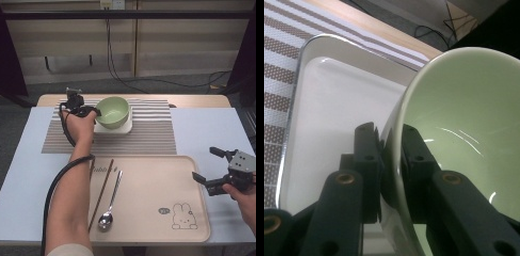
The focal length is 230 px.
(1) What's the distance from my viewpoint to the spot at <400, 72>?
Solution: 22.1 cm
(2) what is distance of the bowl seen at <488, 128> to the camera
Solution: 15.4 cm
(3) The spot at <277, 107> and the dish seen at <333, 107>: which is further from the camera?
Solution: the dish seen at <333, 107>
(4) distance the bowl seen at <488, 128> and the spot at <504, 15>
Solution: 122.9 cm
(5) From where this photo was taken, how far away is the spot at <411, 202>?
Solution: 7.5 cm
